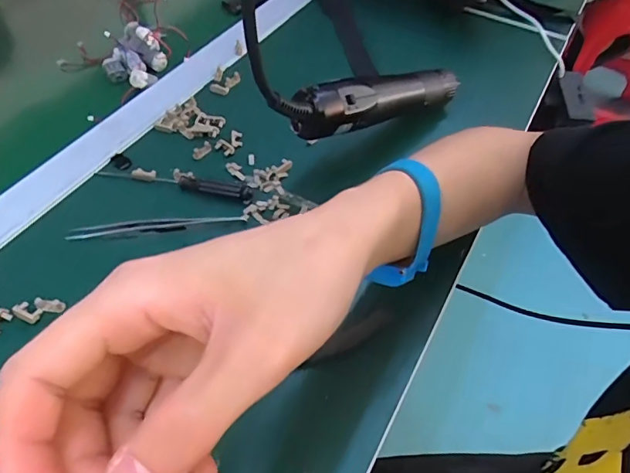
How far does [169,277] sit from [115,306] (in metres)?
0.018

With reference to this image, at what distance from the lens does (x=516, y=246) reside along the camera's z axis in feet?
1.495

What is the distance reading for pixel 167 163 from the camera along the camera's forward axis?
0.395 metres

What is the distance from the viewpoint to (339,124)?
339 millimetres

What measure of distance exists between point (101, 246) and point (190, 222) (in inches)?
2.57

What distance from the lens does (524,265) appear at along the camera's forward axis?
0.461 metres

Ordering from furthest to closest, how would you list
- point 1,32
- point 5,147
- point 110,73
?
point 5,147
point 1,32
point 110,73

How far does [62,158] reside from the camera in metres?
0.388

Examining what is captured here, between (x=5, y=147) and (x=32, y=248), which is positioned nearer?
(x=32, y=248)

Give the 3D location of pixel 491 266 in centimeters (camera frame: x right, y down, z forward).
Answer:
(18.8, 3.2, 49.8)

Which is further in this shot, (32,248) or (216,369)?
(32,248)

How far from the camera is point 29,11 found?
111.8 cm

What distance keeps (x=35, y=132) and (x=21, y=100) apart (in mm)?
94

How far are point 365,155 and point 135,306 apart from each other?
1.013 ft

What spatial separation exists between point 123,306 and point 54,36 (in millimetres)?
1295

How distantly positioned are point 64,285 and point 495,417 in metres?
0.478

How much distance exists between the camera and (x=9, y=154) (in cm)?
130.3

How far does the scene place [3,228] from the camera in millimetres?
350

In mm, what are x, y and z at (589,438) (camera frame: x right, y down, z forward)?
(171, 126, 290)

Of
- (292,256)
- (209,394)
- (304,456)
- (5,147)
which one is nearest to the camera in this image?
(209,394)

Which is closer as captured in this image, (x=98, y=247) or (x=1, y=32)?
(x=98, y=247)

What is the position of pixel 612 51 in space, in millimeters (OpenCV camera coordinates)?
(895, -556, 1405)

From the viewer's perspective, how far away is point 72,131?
1.335m
